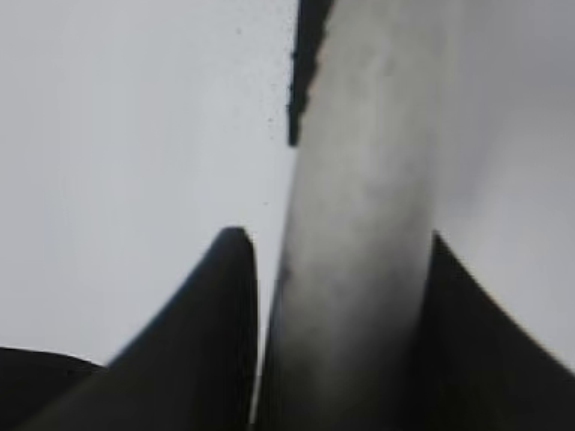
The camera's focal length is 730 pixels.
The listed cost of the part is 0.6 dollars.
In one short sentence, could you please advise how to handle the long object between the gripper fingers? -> Hold it gently but firmly between both fingers and move it slowly so it doesn't slip or knock anything.
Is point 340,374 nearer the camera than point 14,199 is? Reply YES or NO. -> YES
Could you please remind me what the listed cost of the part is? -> 0.6 dollars
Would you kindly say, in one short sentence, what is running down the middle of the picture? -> It is a long, blurry object with a smooth-looking surface, though I can't tell exactly what it is.
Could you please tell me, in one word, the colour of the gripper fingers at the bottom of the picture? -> Black
